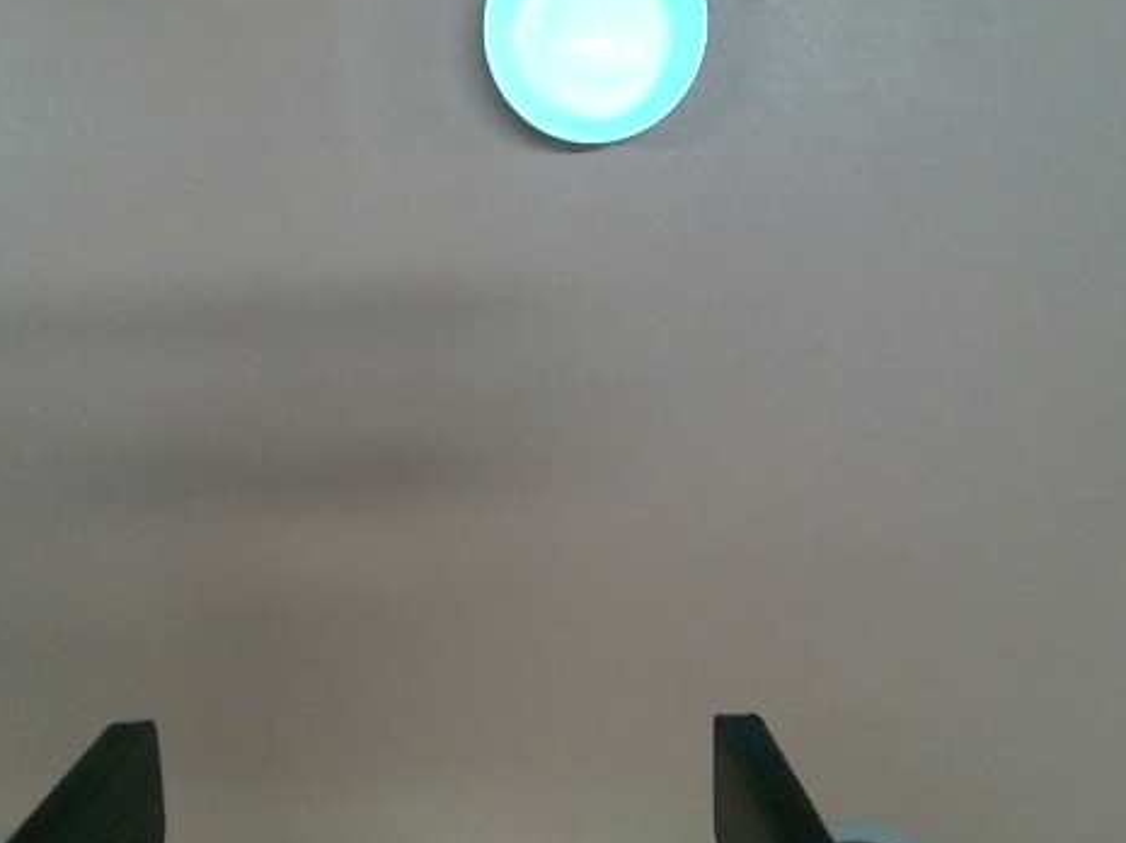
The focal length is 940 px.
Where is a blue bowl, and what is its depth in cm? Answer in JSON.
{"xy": [599, 10], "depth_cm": 53.7}
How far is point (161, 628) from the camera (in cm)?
64.5
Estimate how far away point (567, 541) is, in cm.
61.5
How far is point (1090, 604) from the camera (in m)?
0.607
